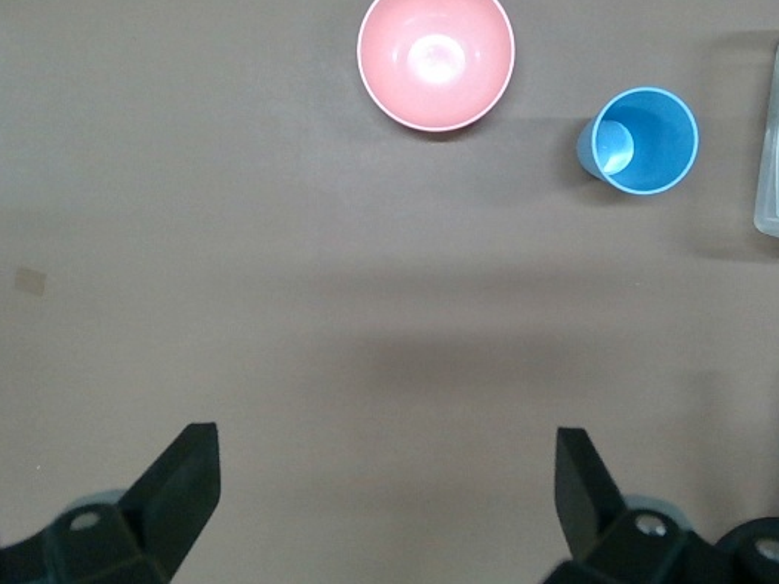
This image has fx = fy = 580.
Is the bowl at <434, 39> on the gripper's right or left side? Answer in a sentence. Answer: It's right for the bowl at <434, 39>.
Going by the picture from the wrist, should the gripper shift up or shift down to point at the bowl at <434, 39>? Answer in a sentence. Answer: Go up.
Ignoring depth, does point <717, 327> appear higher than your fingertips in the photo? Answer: Yes.
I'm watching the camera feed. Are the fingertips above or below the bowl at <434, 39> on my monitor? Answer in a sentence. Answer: In the shot, the fingertips are below the bowl at <434, 39>.
